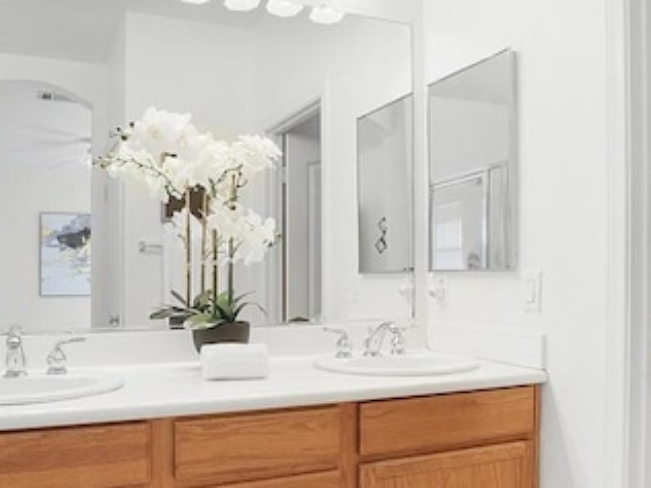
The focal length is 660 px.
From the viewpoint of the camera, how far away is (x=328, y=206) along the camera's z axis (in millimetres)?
2314

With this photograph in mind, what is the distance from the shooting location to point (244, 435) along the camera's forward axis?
1.44m

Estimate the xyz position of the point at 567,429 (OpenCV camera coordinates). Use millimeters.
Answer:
(645, 503, 1801)

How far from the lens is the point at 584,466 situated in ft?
5.72

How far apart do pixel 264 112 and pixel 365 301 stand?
73cm

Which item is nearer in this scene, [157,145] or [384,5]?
[157,145]

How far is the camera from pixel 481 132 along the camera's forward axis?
2.13 metres

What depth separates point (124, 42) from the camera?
2.01 m

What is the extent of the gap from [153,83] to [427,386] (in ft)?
3.99

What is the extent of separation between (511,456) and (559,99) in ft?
3.20

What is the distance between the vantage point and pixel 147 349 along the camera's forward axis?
6.40 feet

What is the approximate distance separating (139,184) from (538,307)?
1.22 metres

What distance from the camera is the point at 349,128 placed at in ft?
7.78

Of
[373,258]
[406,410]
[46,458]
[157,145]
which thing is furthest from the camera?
[373,258]

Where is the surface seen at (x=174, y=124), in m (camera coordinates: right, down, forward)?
(-0.46, -0.36, 1.99)

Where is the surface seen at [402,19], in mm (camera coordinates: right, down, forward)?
(264, -787, 2435)

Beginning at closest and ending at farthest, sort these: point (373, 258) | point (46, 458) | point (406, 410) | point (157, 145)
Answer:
point (46, 458) < point (406, 410) < point (157, 145) < point (373, 258)

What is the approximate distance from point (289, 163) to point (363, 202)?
319mm

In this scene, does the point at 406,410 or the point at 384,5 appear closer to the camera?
the point at 406,410

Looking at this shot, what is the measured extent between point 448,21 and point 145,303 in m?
1.38

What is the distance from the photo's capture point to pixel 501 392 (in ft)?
5.94

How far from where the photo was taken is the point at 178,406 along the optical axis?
1373mm

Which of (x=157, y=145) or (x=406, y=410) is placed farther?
(x=157, y=145)
